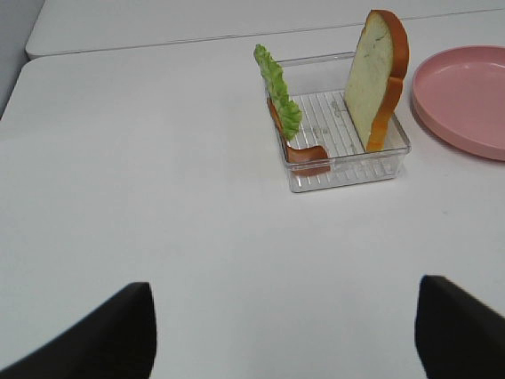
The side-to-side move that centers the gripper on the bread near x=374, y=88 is 105 mm to the right.
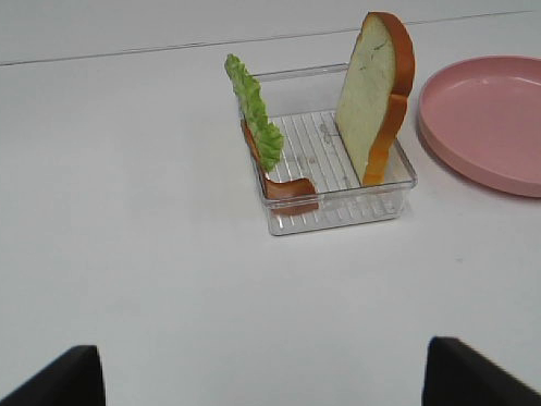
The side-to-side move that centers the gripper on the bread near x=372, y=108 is 105 mm to the right.
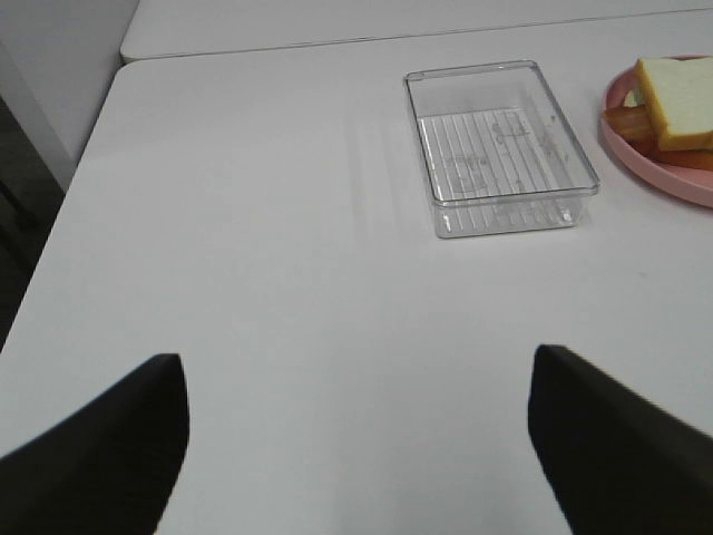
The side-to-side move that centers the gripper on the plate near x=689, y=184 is 283 mm to the right.
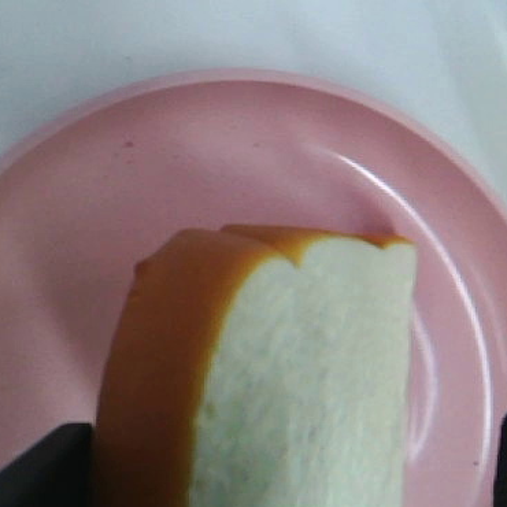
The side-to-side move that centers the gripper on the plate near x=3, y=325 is 79 mm to the left.
